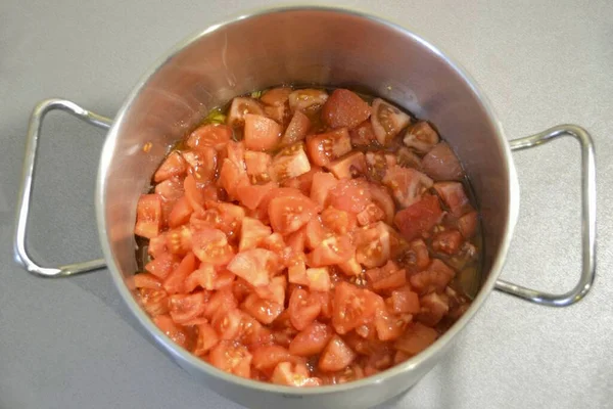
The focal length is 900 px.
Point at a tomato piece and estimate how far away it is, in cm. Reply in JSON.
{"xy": [254, 266], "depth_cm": 51.9}
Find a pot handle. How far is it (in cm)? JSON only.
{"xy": [585, 219], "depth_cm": 48.7}
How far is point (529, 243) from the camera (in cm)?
57.7
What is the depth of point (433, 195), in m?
0.568
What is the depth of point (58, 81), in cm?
63.8
